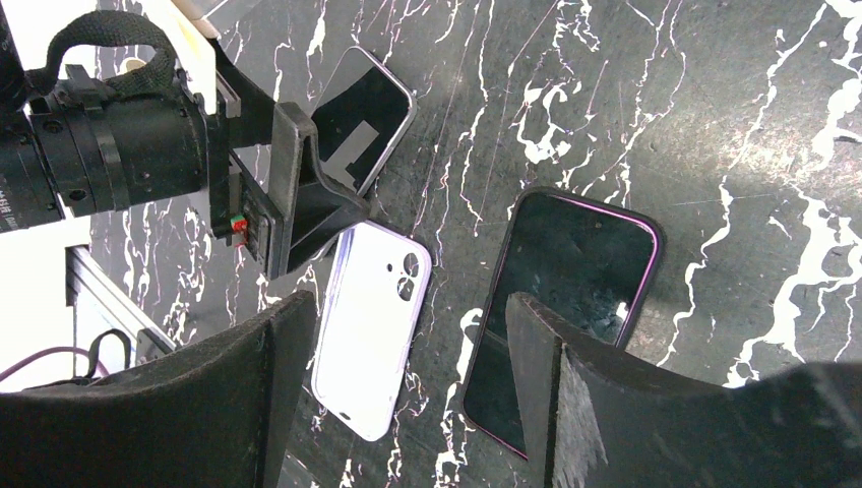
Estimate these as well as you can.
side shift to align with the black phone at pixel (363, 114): left by 3.6cm
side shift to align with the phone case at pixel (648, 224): right by 10.7cm
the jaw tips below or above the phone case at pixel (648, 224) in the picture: below
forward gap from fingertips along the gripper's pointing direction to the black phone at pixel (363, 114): 17.6cm
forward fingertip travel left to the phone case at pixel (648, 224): 5.3cm
